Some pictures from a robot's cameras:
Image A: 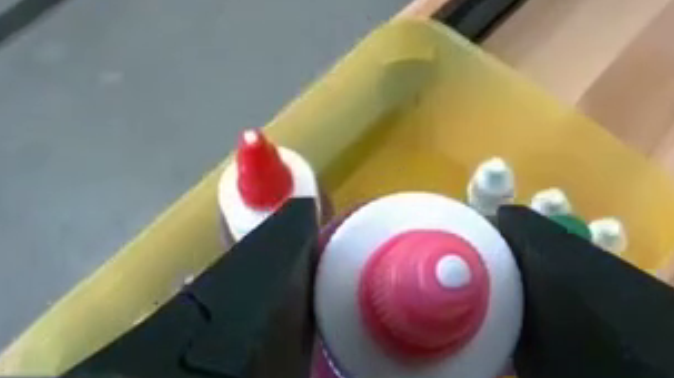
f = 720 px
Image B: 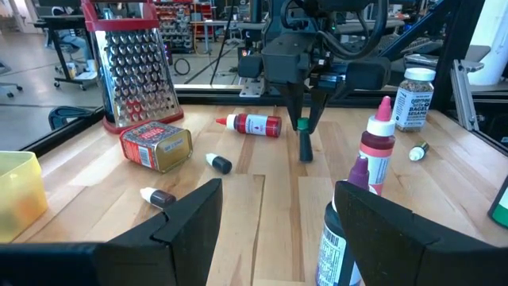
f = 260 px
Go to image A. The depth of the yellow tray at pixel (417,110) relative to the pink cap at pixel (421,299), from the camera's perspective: farther.
